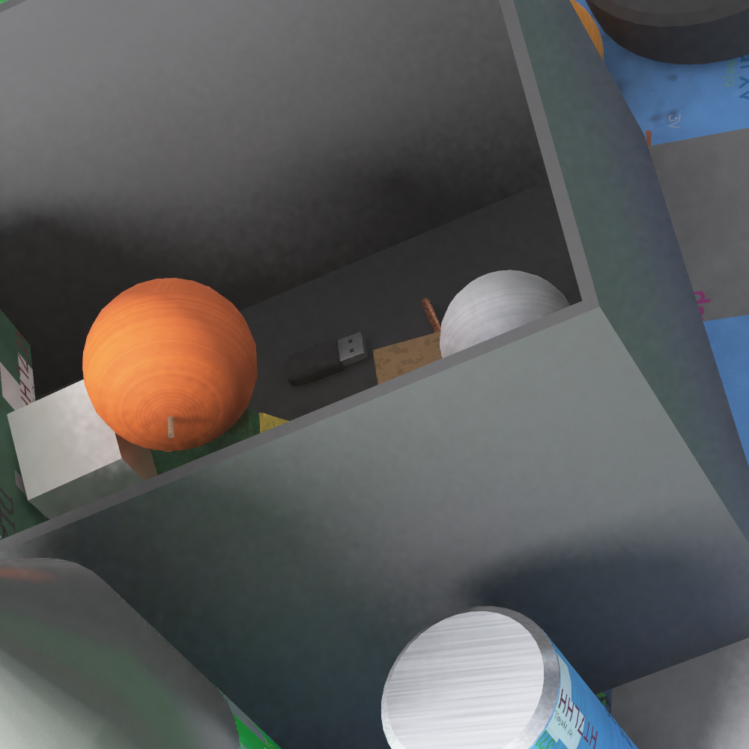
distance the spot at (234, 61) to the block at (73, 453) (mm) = 175
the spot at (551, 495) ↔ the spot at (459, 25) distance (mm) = 256
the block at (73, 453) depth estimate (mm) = 1024
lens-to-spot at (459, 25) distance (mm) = 1055
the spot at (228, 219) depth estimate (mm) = 1124
